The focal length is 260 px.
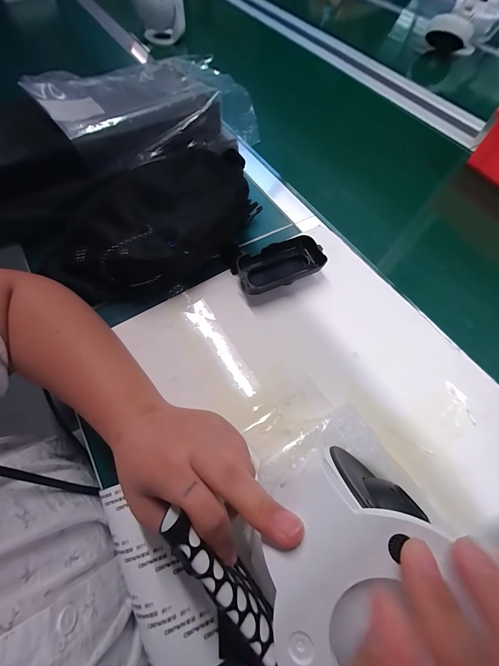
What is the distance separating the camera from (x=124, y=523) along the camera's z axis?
21.1 centimetres

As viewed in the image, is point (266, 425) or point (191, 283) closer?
point (266, 425)

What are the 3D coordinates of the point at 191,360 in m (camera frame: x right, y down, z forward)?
(-0.064, 0.030, 0.286)

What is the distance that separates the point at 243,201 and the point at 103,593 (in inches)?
16.66

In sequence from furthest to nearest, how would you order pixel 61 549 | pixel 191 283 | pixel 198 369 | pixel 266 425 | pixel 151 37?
pixel 151 37
pixel 191 283
pixel 198 369
pixel 266 425
pixel 61 549

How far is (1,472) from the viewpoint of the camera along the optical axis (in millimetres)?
168

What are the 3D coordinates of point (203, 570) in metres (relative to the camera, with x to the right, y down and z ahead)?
(-0.024, 0.123, 0.134)

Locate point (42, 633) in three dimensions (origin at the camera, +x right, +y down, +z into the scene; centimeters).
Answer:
(-11.7, 16.9, 14.6)

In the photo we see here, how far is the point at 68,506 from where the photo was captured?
19.9cm

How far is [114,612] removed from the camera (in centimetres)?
19.3

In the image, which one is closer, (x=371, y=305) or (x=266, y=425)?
(x=266, y=425)

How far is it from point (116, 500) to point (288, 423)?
0.531 feet

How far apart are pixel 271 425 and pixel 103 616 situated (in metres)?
0.179

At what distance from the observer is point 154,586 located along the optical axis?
0.195m

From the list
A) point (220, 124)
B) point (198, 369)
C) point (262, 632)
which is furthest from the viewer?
point (220, 124)

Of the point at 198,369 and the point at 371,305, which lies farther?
the point at 371,305

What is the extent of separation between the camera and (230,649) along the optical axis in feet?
0.605

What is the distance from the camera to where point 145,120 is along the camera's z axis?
0.311 m

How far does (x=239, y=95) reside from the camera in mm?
365

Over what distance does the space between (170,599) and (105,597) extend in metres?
0.047

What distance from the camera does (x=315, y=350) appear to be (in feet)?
0.986

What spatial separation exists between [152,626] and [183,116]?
506 millimetres
